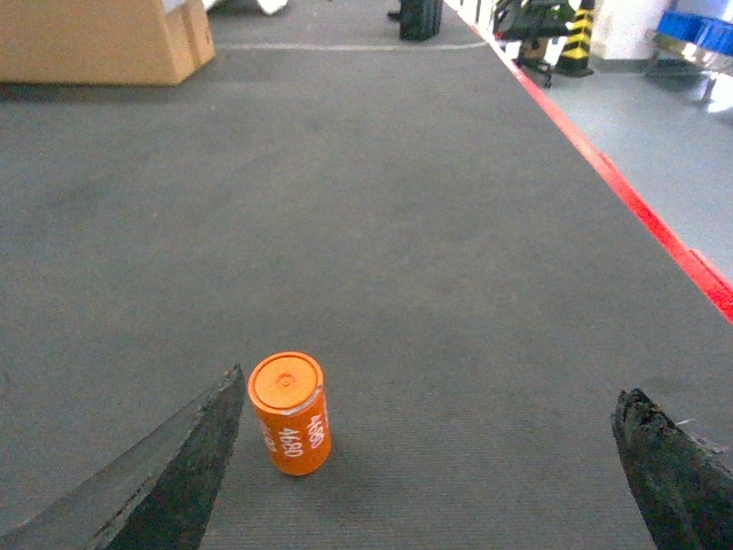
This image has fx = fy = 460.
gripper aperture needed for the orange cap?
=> 0.038 metres
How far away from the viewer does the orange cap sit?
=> 0.275 metres
